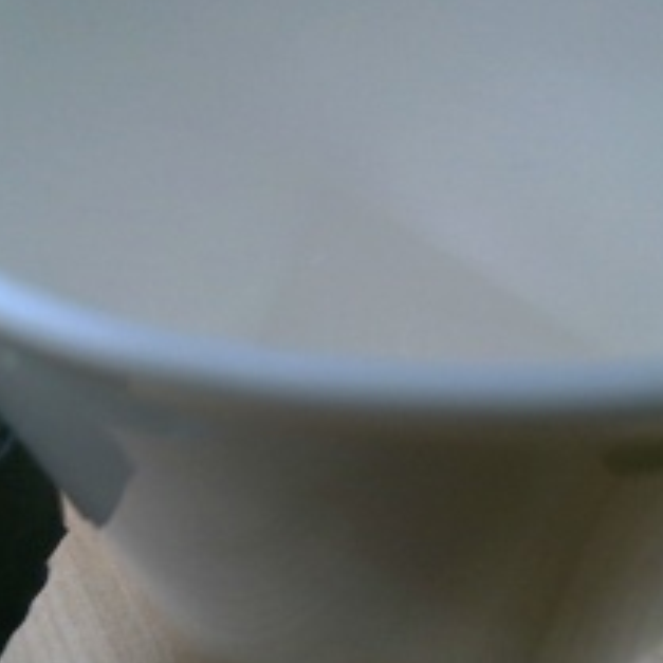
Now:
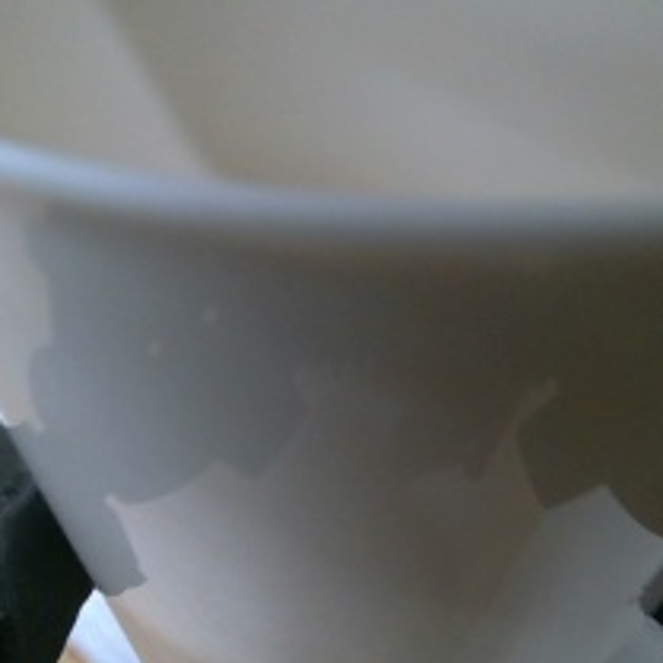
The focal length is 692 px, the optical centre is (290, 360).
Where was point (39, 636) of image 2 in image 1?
on the gripper
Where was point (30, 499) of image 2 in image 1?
on the gripper
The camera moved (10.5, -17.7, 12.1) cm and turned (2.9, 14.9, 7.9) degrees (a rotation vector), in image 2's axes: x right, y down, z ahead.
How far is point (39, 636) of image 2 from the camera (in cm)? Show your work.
In image 1: it moves with the camera, so can't triangulate
Depth by eye ~ 7.4 cm
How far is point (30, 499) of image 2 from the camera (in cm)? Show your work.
In image 1: it moves with the camera, so can't triangulate
Depth by eye ~ 7.2 cm
